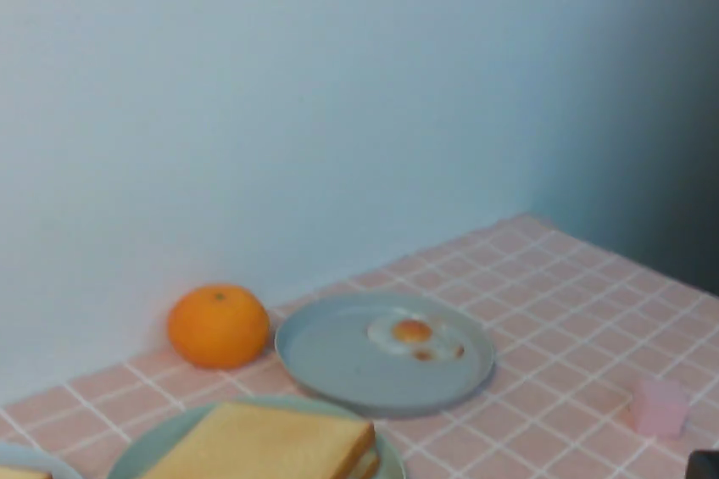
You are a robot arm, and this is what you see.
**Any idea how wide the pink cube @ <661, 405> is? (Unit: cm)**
4 centimeters

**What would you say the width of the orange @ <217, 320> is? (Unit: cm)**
8 centimeters

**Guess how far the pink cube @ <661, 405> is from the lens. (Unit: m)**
0.60 meters

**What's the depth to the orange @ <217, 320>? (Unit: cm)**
61 centimeters

